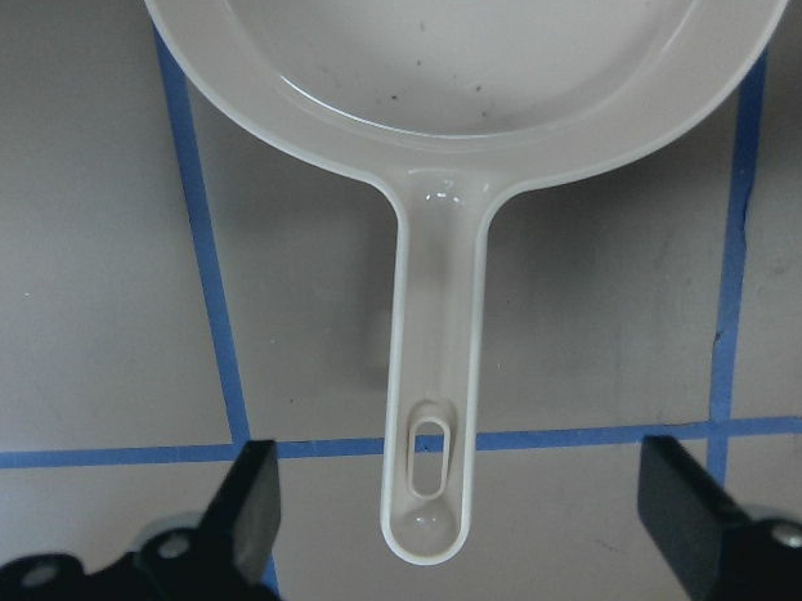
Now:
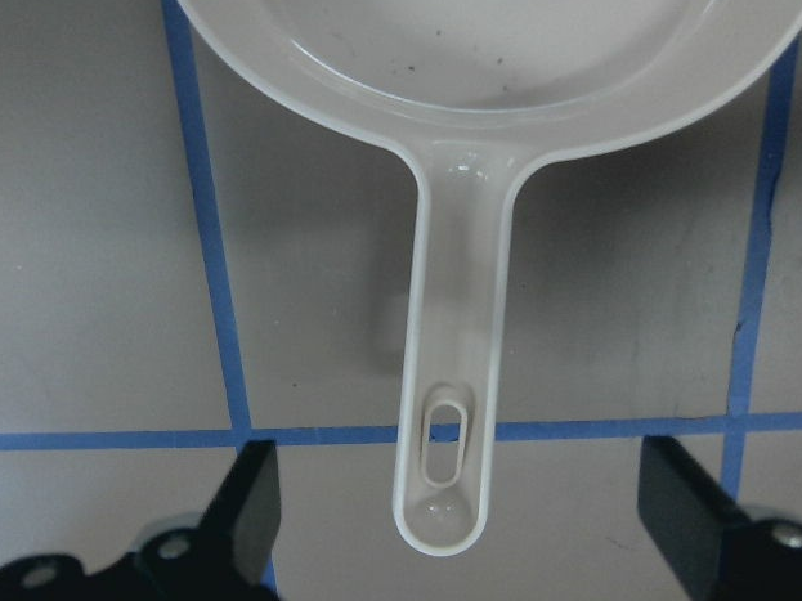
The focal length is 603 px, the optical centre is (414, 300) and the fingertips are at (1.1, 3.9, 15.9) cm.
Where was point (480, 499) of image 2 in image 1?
[462, 511]
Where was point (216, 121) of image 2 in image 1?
[210, 152]
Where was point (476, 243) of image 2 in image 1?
[454, 267]
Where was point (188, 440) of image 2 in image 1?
[191, 455]
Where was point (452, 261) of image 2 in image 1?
[431, 285]
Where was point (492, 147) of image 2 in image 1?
[468, 174]
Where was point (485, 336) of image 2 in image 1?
[465, 355]
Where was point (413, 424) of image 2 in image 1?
[398, 440]
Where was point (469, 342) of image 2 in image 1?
[450, 361]
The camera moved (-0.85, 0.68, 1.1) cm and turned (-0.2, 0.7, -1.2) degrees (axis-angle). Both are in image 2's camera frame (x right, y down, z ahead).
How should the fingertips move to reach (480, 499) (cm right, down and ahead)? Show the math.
Match in image 1: (462, 511)
Lens distortion: small
Corrected for the turn = (462, 511) rotated by (0.2, -0.7, 1.2) degrees = (450, 509)
Disparity in x = 450 - 480 = -30 px
Pixels from centre = 450 - 414 = 36 px
Depth = (focal length * move right - pixels from centre * move ahead) / disparity = (603 * (-0.85) - 36 * 1.1) / (-30) = (-512.55 - 39.6) / (-30) = -552.15 / (-30) = 18.4 cm
Right of the camera = (x - centre x) * depth / focal length = (480 - 414) * 18.4 / 603 = 2.0 cm
Down from the camera = (y - centre y) * depth / focal length = (499 - 300) * 18.4 / 603 = 6.1 cm
From the fingertips = (right, down, depth) - fingertips = (2.0, 6.1, 18.4) - (1.1, 3.9, 15.9) = (0.9, 2.2, 2.5) cm
Between the fingers? no
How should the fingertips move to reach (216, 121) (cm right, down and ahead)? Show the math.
Match in image 1: (210, 152)
Lens distortion: small
Corrected for the turn = (210, 152) rotated by (0.2, -0.7, 1.2) degrees = (205, 145)
Disparity in y = 145 - 121 = 24 px
Pixels from centre = 145 - 300 = -155 px
Depth = (focal length * move down - pixels from centre * move ahead) / disparity = (603 * 0.68 - (-155) * 1.1) / 24 = (410.04 - (-170.5)) / 24 = 580.54 / 24 = 24.2 cm
Right of the camera = (x - centre x) * depth / focal length = (216 - 414) * 24.2 / 603 = -7.9 cm
Down from the camera = (y - centre y) * depth / focal length = (121 - 300) * 24.2 / 603 = -7.2 cm
From the fingertips = (right, down, depth) - fingertips = (-7.9, -7.2, 24.2) - (1.1, 3.9, 15.9) = (-9.0, -11.1, 8.3) cm
Between the fingers? no
